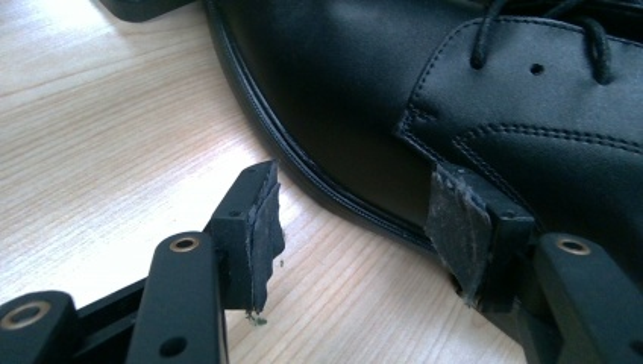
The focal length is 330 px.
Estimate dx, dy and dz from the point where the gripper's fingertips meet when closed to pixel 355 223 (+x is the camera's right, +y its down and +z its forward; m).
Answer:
(0.006, 0.014, 0.045)

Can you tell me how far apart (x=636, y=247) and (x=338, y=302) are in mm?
100

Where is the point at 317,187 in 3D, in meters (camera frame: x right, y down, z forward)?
(-0.001, 0.003, 0.149)

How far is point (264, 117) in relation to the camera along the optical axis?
0.152 metres

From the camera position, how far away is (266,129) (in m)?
0.153

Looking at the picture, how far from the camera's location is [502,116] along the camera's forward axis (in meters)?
0.107

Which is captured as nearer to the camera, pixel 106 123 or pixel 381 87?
pixel 381 87

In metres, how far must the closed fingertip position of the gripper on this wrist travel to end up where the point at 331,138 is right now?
0.037

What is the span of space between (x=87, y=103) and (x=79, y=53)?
0.029m

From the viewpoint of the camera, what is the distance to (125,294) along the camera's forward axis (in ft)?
0.219

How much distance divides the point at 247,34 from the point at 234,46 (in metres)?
0.012

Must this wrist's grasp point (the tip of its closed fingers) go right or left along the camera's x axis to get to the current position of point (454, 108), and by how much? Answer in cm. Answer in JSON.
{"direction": "right", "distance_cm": 3.5}

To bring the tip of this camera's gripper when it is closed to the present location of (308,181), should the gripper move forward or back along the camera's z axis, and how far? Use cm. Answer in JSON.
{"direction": "forward", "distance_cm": 3.8}

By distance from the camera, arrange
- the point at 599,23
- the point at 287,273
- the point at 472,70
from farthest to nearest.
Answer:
the point at 287,273
the point at 472,70
the point at 599,23

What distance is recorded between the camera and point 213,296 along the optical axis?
5.7 centimetres

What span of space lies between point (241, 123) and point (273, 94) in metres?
0.025

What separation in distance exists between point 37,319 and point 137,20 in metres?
0.165

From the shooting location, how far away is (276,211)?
99mm

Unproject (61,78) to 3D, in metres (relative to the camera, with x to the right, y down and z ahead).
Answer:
(-0.117, -0.047, 0.148)

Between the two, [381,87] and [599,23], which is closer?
[599,23]

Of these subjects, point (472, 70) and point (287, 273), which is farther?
point (287, 273)

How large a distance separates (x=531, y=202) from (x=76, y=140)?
0.563 feet

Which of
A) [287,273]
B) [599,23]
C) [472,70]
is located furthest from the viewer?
[287,273]

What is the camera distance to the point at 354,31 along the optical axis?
12.7 centimetres

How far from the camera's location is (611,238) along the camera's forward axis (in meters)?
0.085

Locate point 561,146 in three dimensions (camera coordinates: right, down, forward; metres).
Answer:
(0.075, -0.011, 0.101)

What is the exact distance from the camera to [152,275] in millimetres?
62
